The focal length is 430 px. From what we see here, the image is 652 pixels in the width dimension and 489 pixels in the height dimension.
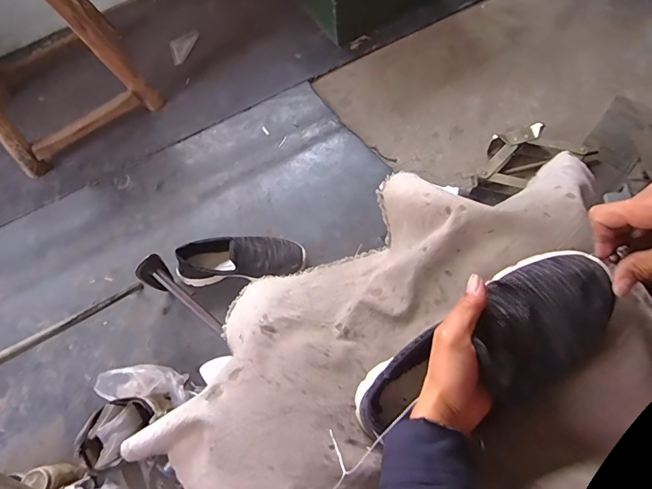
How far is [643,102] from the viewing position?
937 mm

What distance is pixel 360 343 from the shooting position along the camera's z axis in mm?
543

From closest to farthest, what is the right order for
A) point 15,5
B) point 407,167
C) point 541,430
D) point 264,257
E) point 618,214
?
point 618,214 → point 541,430 → point 264,257 → point 407,167 → point 15,5

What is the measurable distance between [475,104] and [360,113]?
0.272 metres

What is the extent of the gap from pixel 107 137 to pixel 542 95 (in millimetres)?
1043

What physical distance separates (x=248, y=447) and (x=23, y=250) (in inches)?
32.03

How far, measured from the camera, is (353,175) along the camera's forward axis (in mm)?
956

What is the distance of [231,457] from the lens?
392 mm

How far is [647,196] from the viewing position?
33.8 centimetres

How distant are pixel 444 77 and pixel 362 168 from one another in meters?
0.337

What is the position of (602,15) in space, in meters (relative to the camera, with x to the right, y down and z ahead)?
(0.674, -0.557, 1.046)

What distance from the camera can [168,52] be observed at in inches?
44.73

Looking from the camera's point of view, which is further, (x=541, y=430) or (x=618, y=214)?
(x=541, y=430)

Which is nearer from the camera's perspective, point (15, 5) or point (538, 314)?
point (538, 314)

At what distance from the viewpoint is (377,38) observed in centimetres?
114.3

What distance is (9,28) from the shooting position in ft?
3.657

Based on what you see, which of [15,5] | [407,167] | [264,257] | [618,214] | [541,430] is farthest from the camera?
[15,5]

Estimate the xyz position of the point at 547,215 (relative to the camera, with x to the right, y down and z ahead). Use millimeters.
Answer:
(218, -29, 422)

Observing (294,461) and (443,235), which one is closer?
(294,461)

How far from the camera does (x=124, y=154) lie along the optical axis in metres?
1.022

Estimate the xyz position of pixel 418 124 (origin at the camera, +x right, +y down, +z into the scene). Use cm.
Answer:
(21.9, -28.2, 101.4)

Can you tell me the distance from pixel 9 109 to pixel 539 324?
1257 mm

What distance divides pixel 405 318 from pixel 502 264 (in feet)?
0.450
